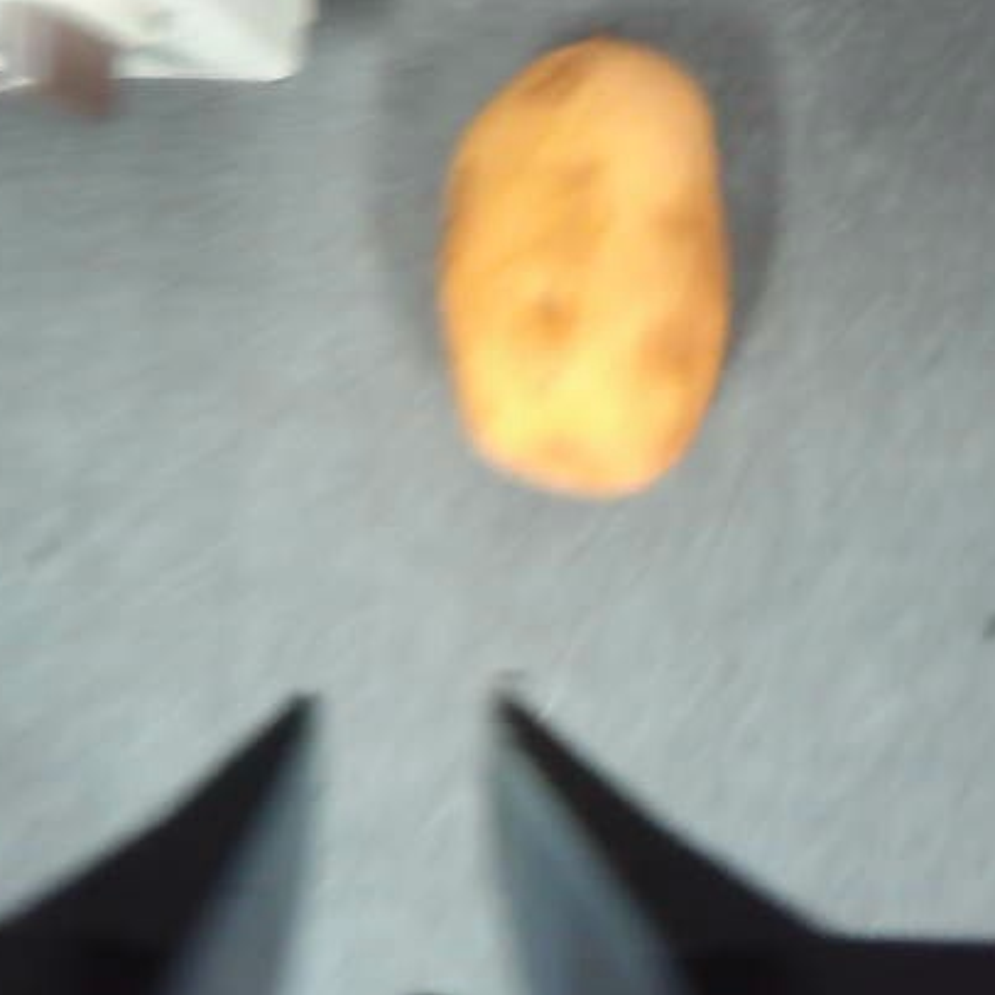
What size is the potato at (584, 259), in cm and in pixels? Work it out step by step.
Actual size ≈ 9.6 cm
Edge pixels: (584, 42), (584, 493)
Apparent size = 493 - 42 = 451 px
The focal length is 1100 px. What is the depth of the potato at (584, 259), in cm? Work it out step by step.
Depth = focal length * actual size / apparent size = 1100 * 9.6 / 451 = 23.4 cm
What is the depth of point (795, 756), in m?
0.275
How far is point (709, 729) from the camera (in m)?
0.279
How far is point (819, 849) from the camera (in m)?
0.276
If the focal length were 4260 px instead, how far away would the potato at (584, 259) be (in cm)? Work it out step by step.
Depth = focal length * actual size / apparent size = 4260 * 9.6 / 451 = 90.7 cm
